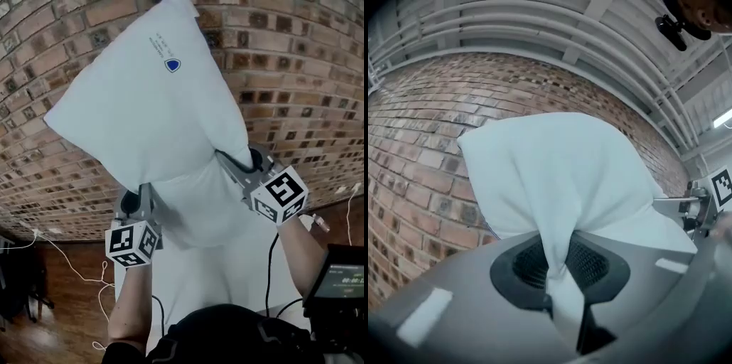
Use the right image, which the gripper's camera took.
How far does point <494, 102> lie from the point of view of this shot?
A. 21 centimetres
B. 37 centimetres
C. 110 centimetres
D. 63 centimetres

B

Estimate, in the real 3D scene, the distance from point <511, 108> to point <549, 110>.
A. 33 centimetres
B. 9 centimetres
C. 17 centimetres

C

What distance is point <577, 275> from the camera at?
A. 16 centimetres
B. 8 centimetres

B

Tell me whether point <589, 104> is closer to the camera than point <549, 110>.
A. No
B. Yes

A

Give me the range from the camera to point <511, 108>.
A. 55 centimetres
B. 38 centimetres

B

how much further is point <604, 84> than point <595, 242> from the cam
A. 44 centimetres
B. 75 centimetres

B

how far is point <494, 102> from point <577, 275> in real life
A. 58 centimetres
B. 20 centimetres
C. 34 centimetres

A

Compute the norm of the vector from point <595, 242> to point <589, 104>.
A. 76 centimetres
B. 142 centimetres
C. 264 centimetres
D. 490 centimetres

A

